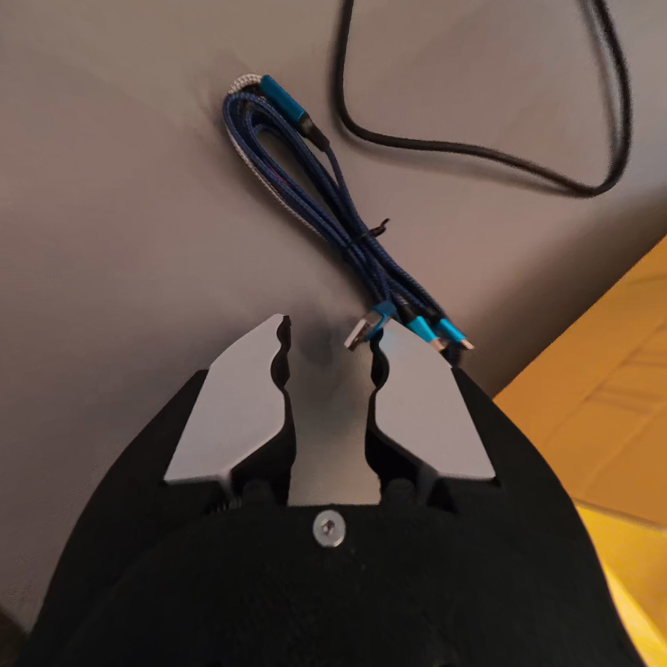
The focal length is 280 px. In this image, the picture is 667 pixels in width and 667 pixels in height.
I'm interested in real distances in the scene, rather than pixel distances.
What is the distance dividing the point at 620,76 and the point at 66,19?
1.028 feet

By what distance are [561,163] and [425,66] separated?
10.4cm

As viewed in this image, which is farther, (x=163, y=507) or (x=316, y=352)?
(x=316, y=352)

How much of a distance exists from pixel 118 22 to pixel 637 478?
0.945 feet

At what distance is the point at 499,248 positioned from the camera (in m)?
0.17

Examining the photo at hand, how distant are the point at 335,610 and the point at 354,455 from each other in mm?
122

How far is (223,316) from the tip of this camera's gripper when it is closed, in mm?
57

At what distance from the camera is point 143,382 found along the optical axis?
14.3cm

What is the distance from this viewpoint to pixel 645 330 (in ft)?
0.43

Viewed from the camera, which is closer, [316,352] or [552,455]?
[552,455]

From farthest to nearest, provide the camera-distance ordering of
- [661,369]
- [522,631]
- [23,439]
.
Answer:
[23,439] > [661,369] > [522,631]

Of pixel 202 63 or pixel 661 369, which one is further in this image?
pixel 202 63

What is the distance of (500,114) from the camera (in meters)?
0.17

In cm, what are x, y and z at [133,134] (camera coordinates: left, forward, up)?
(10.2, 14.2, 10.1)

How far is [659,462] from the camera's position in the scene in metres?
0.08

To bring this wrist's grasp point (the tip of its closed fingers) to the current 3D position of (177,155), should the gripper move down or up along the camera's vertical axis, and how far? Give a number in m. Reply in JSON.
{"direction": "up", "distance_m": 0.086}

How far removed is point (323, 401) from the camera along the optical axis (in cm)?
15.7

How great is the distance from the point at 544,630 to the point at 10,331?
21.2 centimetres

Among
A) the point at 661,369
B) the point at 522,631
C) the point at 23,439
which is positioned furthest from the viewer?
the point at 23,439

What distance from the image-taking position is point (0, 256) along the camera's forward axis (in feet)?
0.44

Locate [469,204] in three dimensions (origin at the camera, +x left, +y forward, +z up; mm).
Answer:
(-82, 168, 78)

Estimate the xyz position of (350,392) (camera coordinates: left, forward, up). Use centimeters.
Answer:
(-1.0, 15.9, -3.3)

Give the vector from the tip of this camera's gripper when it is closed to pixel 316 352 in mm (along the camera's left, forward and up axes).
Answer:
(8, 11, -17)

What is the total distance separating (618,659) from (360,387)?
124 millimetres

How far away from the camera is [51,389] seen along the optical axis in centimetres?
13.7

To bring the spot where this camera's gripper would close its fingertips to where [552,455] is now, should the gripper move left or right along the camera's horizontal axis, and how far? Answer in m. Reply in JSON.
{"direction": "right", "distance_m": 0.087}

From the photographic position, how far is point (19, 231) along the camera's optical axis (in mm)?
135
